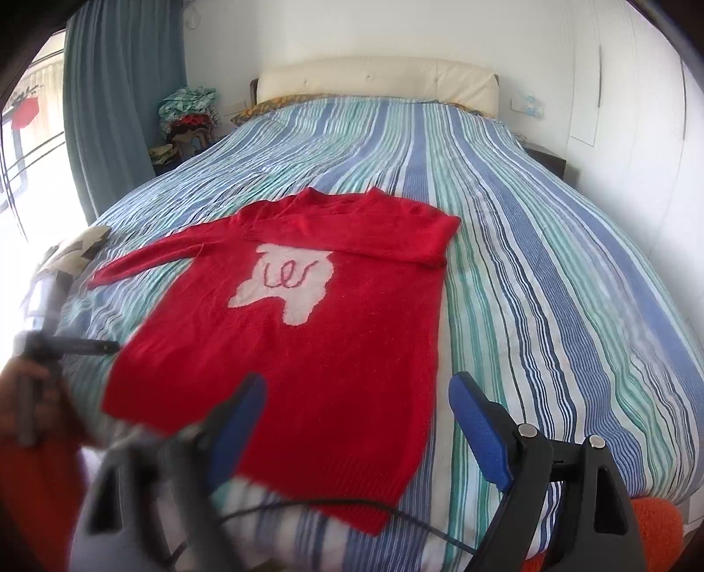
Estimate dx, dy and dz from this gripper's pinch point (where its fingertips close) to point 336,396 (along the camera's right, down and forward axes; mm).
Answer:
(-15, 39, 77)

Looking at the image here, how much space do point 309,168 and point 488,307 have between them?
0.640 m

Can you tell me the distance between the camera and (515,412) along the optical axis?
18.6cm

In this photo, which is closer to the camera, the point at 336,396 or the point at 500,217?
the point at 336,396

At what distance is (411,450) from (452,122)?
1.541 meters

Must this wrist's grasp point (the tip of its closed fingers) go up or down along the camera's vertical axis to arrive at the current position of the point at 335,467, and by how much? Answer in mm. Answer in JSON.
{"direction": "down", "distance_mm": 79}

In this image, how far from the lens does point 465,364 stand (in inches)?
9.09

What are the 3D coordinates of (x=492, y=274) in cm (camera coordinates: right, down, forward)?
(18.3, -3.5, 32.7)

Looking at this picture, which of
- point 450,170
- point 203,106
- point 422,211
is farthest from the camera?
point 203,106

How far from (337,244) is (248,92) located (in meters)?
2.246

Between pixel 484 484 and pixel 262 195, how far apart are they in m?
0.640

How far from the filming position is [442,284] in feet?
1.019

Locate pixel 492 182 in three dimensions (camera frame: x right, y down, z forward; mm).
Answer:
(348, -300, 576)

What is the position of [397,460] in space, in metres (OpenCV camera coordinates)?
(0.030, 0.111, 0.165)

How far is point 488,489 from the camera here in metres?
0.142

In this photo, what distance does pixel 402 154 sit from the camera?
857mm

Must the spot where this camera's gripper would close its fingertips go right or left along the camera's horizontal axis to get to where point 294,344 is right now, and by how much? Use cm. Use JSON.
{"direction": "left", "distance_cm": 5.7}

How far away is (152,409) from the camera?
18.7cm

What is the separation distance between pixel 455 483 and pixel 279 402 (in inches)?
5.84

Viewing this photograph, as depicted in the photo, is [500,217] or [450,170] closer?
[500,217]

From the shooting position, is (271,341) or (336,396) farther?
(271,341)

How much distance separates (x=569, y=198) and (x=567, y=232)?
9.30 inches

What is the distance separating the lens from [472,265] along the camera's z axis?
13.53 inches

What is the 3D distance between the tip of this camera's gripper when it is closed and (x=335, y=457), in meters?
0.085

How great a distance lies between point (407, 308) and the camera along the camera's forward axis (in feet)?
0.904

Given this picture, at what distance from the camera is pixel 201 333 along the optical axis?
262mm

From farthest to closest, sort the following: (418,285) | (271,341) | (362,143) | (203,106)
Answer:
1. (203,106)
2. (362,143)
3. (418,285)
4. (271,341)
